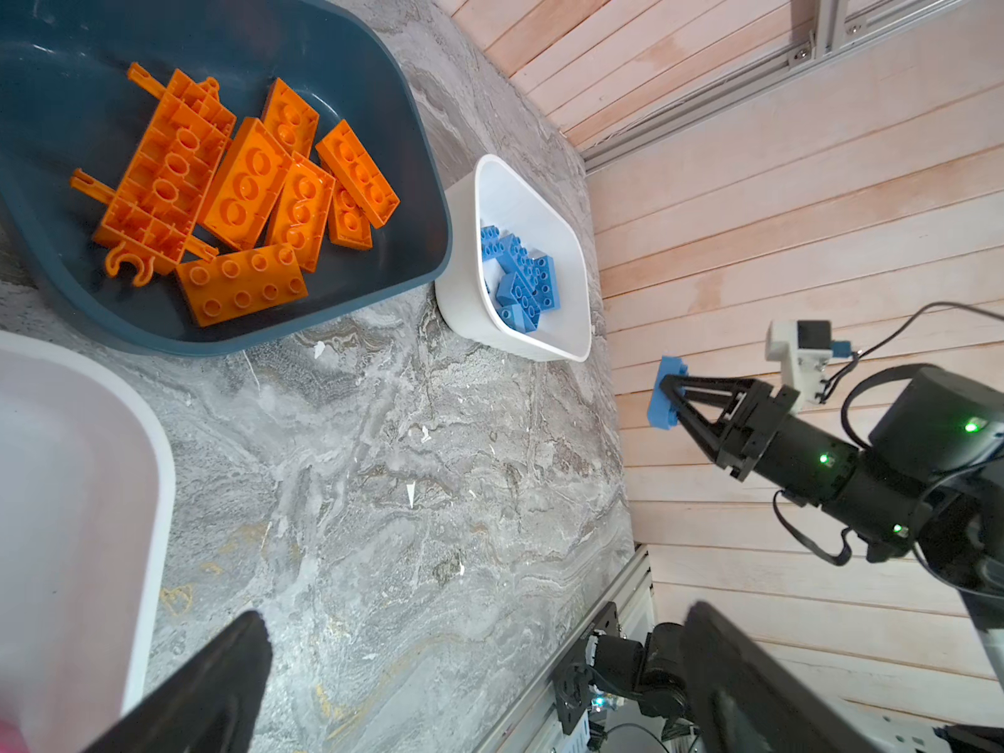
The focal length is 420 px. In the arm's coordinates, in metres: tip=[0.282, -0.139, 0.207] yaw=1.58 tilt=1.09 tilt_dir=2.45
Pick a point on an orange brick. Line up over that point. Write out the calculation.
Orange brick: pixel (346, 158)
Going straight down, the gripper lands at: (163, 572)
Error right in the picture ≈ 0.058 m
Error up in the picture ≈ 0.258 m
Picture right, in the arm's axes = (cos(yaw), sin(yaw)) = (cos(1.58), sin(1.58)) = (-0.009, 1.000)
Picture up, in the arm's axes = (-sin(yaw), cos(yaw)) = (-1.000, -0.009)
Move = error right × picture right + error up × picture up = 0.058 × (-0.009, 1.000) + 0.258 × (-1.000, -0.009) = (-0.259, 0.056) m
Goal = tip + move = (0.282, -0.139) + (-0.259, 0.056) = (0.023, -0.083) m
Distance to move = √((-0.259)² + 0.056²) = 0.265 m
Lined up to begin with (within 0.02 m)? 0.265 ≥ 0.02, so no
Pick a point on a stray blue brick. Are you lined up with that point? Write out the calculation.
Stray blue brick: pixel (664, 419)
Going straight down, the gripper lands at: (163, 572)
Error right in the picture ≈ 0.366 m
Error up in the picture ≈ 0.112 m
Picture right, in the arm's axes = (cos(yaw), sin(yaw)) = (cos(1.58), sin(1.58)) = (-0.009, 1.000)
Picture up, in the arm's axes = (-sin(yaw), cos(yaw)) = (-1.000, -0.009)
Move = error right × picture right + error up × picture up = 0.366 × (-0.009, 1.000) + 0.112 × (-1.000, -0.009) = (-0.115, 0.365) m
Goal = tip + move = (0.282, -0.139) + (-0.115, 0.365) = (0.167, 0.226) m
Distance to move = √((-0.115)² + 0.365²) = 0.383 m
Lined up (within 0.02 m)? 0.383 ≥ 0.02, so no
